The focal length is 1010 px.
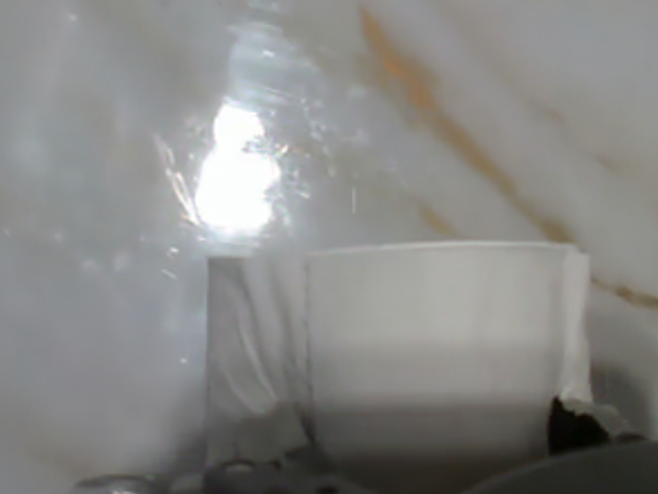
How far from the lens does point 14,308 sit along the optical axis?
295 mm

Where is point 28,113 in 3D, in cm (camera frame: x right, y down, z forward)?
(-9.0, -4.0, 29.8)

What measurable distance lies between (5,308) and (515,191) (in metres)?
0.16

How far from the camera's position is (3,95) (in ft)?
0.98

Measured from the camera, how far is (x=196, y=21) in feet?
1.00

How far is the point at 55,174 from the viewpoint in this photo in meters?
0.30

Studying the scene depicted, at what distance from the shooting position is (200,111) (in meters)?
0.30

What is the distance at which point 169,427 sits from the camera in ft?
0.98

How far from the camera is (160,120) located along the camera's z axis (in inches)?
11.89

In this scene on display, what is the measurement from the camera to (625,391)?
0.31 metres

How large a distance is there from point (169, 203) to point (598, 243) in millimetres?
129

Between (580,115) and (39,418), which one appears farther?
(580,115)

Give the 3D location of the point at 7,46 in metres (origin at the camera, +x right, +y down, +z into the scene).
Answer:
(-0.097, -0.061, 0.298)

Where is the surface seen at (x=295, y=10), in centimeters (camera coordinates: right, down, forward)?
(-1.0, -7.2, 30.8)

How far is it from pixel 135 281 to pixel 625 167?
0.15m

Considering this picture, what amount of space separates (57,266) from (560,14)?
0.17 meters

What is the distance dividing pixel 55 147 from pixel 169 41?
1.86 inches

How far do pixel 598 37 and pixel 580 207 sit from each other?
53mm

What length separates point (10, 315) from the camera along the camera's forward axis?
295mm
